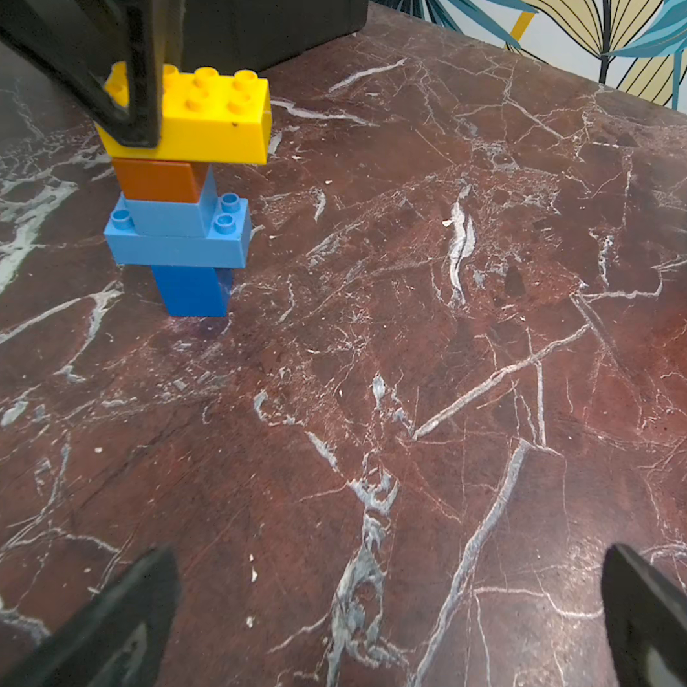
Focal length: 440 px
The orange block: how far in front of the fingers, along the direction the hand points?

0.132 m.

how far is the yellow brick off the gripper line vertically in the hand cam

Up 0.078 m.

how far is the yellow brick off the gripper centerline, left or right?

Left 0.066 m.

Along the approach direction, how far is the yellow brick past the fingertips?

0.123 m.

Exercise: find the lateral displacement from the fingertips to the orange block.

Left 0.102 m.

